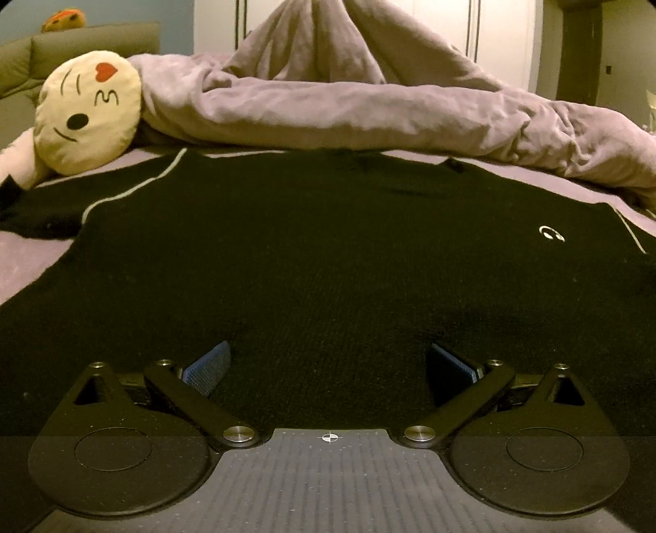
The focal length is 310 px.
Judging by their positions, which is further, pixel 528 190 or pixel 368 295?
pixel 528 190

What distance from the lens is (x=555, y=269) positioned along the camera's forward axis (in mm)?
201

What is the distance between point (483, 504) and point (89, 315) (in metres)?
0.198

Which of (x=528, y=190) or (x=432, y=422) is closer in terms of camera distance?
(x=432, y=422)

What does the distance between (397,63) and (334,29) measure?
6.57 inches

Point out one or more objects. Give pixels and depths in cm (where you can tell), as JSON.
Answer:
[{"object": "big purple blanket", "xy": [369, 111], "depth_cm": 43.9}, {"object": "black sweater", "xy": [320, 246], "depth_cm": 21.3}, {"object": "bed", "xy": [25, 254]}]

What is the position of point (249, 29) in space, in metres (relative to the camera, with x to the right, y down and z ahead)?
(-0.511, -1.563, 1.481)

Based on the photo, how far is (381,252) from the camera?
0.686ft

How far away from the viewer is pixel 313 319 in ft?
0.506

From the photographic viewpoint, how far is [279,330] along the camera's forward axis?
14.7cm

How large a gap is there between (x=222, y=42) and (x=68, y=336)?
219.8 cm

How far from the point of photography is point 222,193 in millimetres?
280

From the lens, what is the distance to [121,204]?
24.2 cm

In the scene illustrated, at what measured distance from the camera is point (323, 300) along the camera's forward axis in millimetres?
166

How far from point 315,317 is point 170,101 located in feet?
1.722

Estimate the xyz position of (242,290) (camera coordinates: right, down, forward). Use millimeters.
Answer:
(-49, 10, 170)

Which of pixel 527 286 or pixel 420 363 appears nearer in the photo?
pixel 420 363

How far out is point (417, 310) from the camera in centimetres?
16.2
